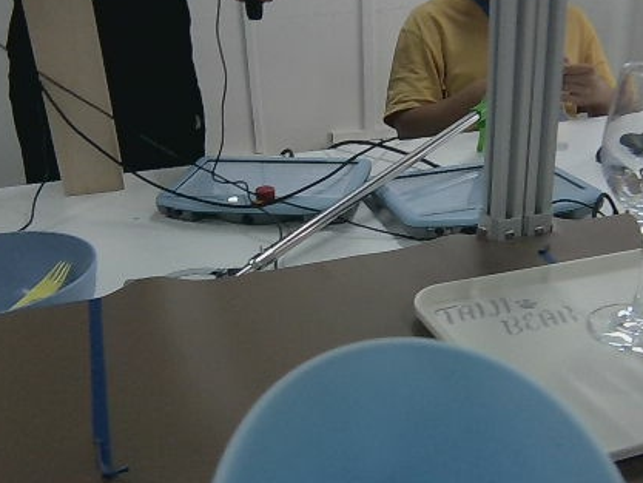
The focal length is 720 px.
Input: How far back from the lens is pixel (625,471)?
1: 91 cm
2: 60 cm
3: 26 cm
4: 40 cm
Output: 4
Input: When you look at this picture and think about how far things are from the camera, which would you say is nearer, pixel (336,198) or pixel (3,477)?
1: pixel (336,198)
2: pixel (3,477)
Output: 2
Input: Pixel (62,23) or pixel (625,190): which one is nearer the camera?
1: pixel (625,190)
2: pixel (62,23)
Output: 1
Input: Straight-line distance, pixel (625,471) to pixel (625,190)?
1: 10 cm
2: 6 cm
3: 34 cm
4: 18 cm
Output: 4
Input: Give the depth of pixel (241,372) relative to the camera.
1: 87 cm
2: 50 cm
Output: 2
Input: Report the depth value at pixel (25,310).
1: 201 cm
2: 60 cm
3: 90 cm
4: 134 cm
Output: 2
